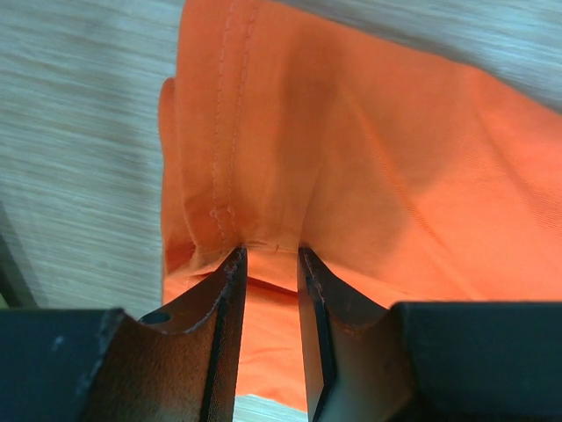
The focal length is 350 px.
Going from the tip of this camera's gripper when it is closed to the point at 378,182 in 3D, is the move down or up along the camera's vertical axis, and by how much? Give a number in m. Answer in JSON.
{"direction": "up", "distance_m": 0.029}

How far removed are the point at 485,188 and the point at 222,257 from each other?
4.12 inches

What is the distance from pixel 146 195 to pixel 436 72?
0.12 metres

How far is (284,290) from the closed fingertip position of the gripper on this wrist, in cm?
2.6

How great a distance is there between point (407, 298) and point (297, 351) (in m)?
0.07

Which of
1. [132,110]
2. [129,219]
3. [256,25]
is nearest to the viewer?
[256,25]

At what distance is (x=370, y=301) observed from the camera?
0.286 feet

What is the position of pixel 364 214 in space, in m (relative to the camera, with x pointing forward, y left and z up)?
(0.131, -0.032, -0.001)

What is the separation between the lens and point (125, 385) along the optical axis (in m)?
0.04

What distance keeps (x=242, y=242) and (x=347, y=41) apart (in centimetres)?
8.8

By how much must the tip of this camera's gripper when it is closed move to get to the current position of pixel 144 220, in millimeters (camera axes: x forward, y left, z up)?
(10, 60, 15)

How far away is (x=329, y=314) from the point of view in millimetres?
77

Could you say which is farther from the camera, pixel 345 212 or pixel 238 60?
pixel 345 212

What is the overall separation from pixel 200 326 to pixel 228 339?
2.5 cm

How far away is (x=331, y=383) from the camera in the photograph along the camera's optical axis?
0.06 meters

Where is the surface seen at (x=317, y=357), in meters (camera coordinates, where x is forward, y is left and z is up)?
(0.079, -0.008, -0.033)

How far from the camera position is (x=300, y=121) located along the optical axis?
116mm

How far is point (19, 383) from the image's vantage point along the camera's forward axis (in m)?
0.03

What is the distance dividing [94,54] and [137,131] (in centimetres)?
2.9

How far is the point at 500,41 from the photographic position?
9.7 cm

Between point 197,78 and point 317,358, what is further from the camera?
point 197,78

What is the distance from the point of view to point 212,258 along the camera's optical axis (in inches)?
5.86

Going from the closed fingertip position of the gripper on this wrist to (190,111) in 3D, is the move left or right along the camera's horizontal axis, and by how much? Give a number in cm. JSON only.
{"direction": "left", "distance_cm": 2.8}

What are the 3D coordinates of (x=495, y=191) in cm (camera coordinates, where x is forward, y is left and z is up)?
(11.8, -7.4, 0.7)

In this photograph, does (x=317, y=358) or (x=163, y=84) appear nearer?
(x=317, y=358)

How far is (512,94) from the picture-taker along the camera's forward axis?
0.328 feet

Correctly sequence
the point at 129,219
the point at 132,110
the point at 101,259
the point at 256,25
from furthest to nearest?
the point at 101,259
the point at 129,219
the point at 132,110
the point at 256,25
